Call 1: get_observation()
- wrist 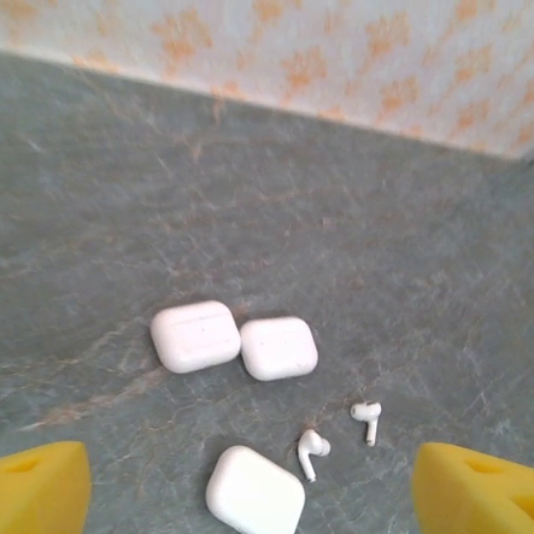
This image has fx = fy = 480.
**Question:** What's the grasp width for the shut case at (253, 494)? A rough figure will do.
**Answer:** Roughly 0.06 metres

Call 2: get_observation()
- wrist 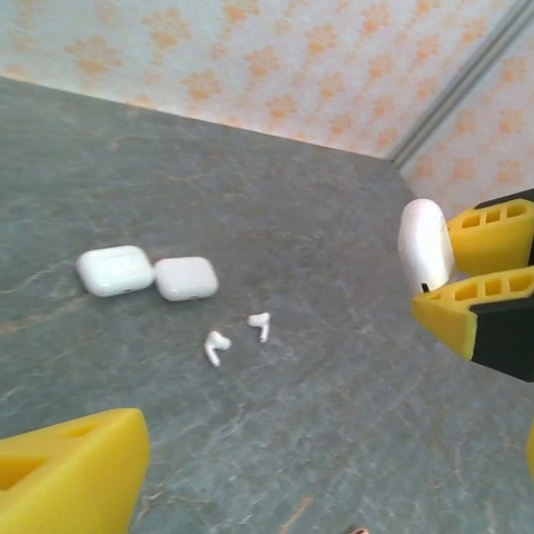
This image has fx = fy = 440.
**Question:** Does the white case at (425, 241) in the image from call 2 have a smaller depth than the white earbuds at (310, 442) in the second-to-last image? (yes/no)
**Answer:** Yes

